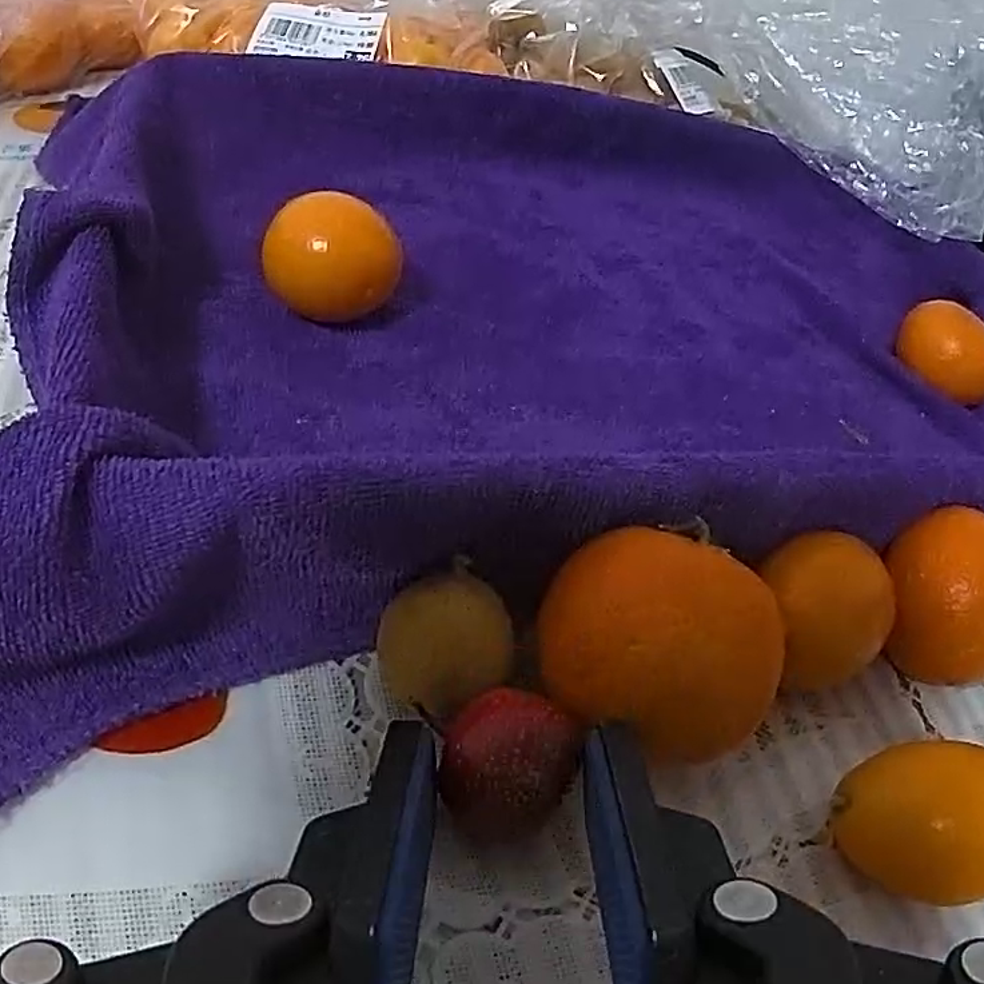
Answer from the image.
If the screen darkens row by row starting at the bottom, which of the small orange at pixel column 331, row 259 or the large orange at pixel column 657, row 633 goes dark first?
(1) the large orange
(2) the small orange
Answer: 1
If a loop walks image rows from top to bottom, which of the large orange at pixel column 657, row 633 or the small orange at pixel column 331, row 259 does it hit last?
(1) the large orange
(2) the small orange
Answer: 1
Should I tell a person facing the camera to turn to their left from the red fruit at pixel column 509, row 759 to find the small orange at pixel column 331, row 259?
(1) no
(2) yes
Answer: 1
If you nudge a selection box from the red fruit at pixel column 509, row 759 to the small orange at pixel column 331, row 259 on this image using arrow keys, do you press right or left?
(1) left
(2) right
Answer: 1
